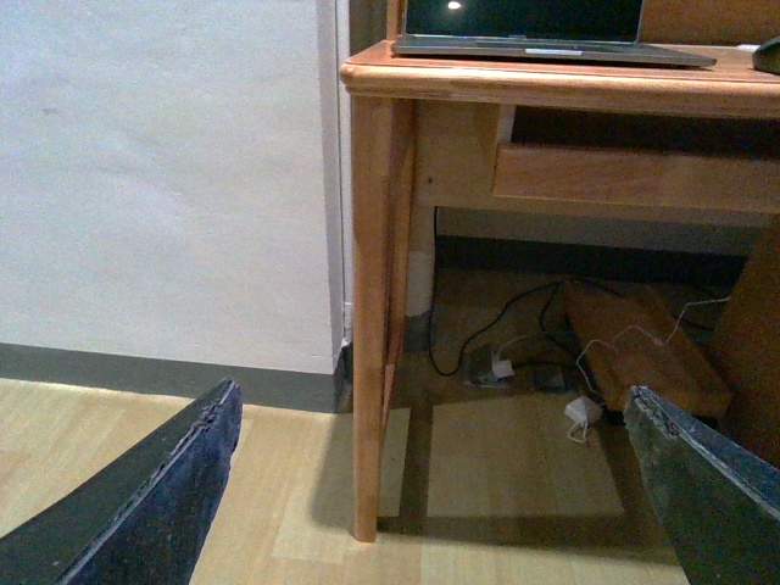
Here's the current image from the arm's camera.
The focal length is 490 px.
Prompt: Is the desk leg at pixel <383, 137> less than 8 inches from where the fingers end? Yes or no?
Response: no

